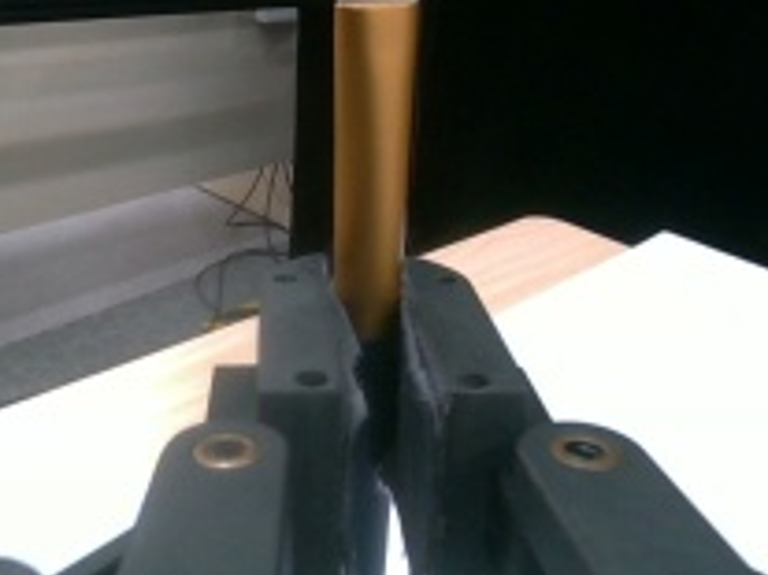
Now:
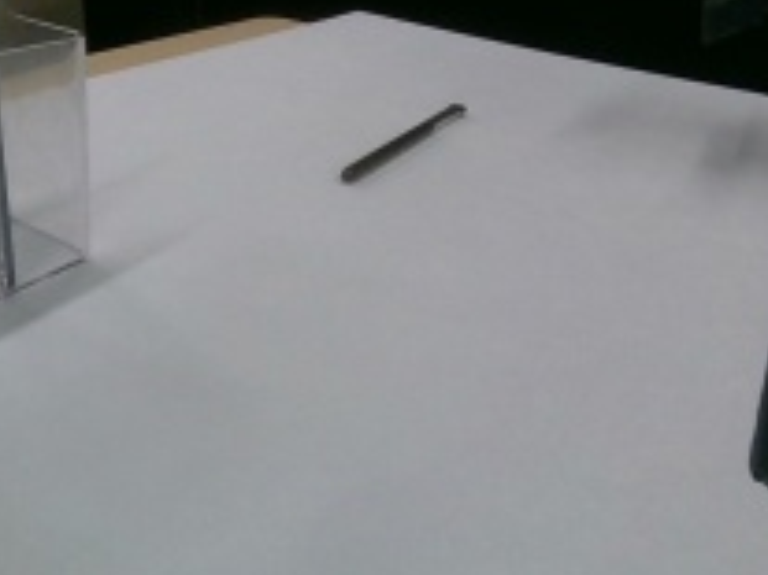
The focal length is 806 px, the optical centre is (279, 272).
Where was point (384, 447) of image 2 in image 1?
out of view
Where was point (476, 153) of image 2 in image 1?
out of view
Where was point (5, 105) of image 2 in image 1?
out of view
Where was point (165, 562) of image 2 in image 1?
out of view
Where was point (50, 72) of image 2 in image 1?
out of view
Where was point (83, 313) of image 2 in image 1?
out of view
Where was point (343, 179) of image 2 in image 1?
out of view
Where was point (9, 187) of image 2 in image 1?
out of view
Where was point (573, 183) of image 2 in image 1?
out of view
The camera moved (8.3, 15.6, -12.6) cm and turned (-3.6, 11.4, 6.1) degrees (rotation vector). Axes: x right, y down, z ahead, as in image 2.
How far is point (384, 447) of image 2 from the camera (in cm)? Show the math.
Match in image 1: out of view, so can't triangulate
Depth: about 22.9 cm
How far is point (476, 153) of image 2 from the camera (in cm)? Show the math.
Match in image 1: out of view, so can't triangulate
Depth: about 44.9 cm
